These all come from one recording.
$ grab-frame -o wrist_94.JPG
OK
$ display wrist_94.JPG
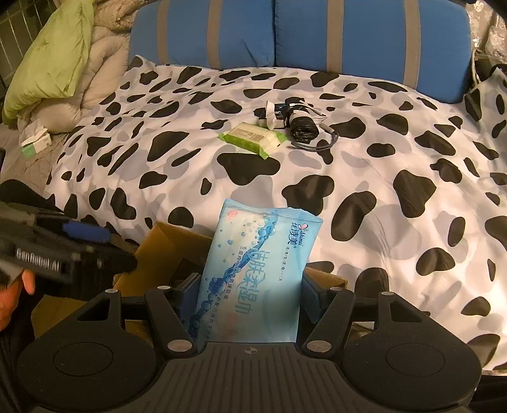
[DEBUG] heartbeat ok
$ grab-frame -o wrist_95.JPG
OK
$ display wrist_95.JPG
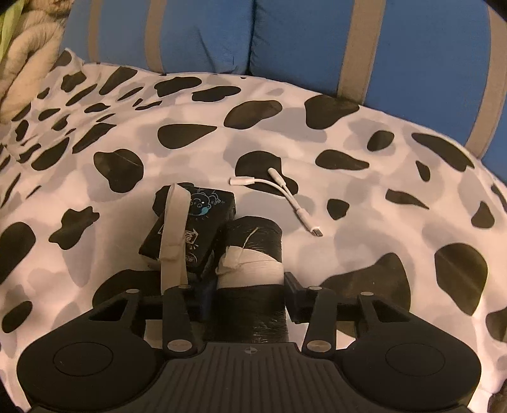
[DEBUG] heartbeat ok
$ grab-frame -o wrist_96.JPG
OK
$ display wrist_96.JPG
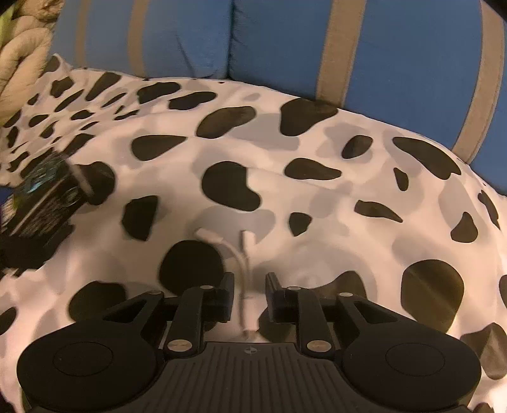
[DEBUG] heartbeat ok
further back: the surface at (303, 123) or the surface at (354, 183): The surface at (303, 123).
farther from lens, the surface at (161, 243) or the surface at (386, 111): The surface at (386, 111).
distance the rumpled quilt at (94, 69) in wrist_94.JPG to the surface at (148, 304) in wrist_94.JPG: 37.2 inches.
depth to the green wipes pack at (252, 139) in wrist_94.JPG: 15.0 inches.
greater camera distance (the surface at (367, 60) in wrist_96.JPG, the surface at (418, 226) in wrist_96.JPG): The surface at (367, 60) in wrist_96.JPG.
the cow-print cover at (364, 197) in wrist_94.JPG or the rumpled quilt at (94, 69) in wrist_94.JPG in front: The cow-print cover.
